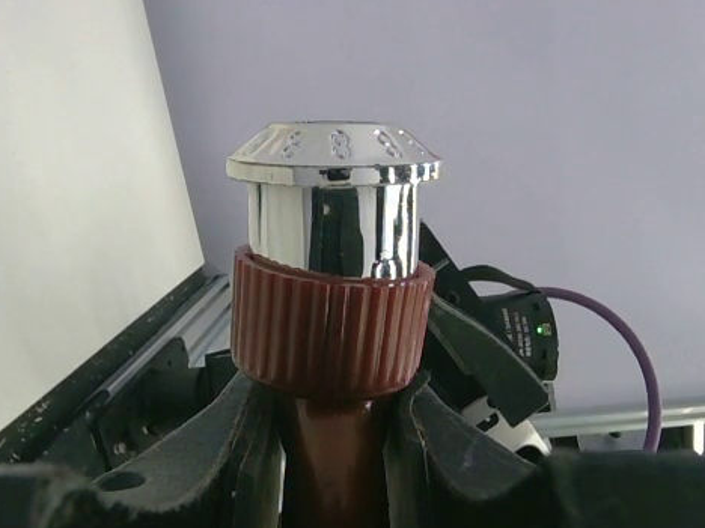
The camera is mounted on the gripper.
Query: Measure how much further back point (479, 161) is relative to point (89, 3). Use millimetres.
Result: The gap is 190 mm.
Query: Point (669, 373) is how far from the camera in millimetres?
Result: It's 843 mm away.
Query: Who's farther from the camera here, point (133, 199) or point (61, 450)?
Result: Point (133, 199) is the more distant one.
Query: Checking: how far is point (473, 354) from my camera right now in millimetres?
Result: I'd estimate 243 mm.
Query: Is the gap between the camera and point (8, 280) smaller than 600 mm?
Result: yep
